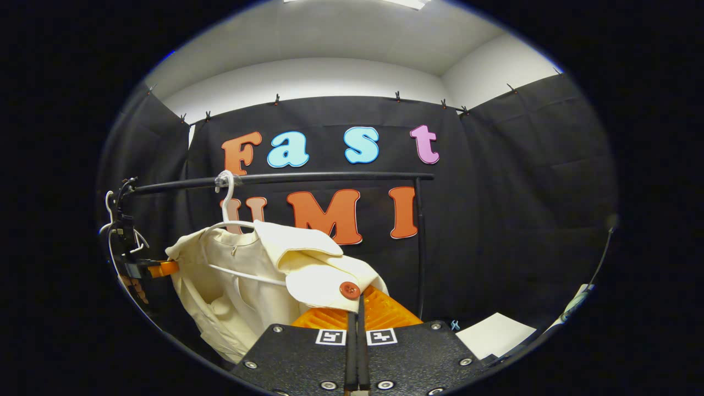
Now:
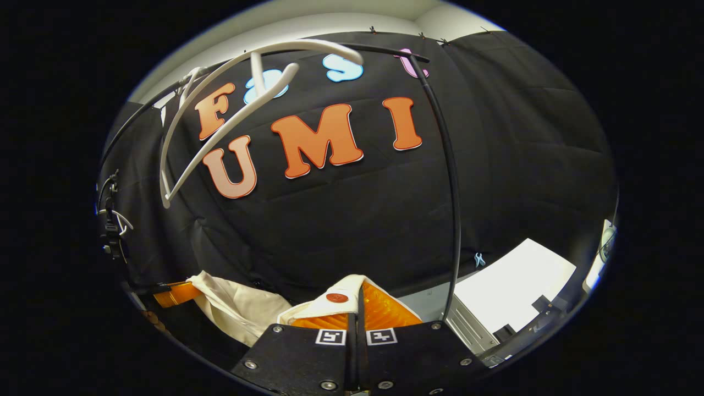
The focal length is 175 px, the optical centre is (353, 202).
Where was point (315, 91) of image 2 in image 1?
[332, 169]
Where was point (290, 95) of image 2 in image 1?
[309, 168]
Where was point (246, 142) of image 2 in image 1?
[262, 203]
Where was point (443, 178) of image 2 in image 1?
[430, 262]
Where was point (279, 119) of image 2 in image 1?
[295, 192]
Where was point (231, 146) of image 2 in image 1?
[248, 202]
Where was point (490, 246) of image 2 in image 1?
[467, 314]
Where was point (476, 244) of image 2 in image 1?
[452, 314]
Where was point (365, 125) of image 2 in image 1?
[369, 212]
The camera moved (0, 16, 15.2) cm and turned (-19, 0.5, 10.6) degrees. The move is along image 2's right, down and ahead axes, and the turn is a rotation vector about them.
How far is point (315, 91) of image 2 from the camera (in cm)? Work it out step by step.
Match in image 1: (332, 169)
Lens distortion: too large to triangulate
Depth by eye ≈ 70.8 cm
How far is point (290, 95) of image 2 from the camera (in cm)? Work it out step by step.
Match in image 1: (309, 168)
Lens distortion: too large to triangulate
Depth by eye ≈ 69.5 cm
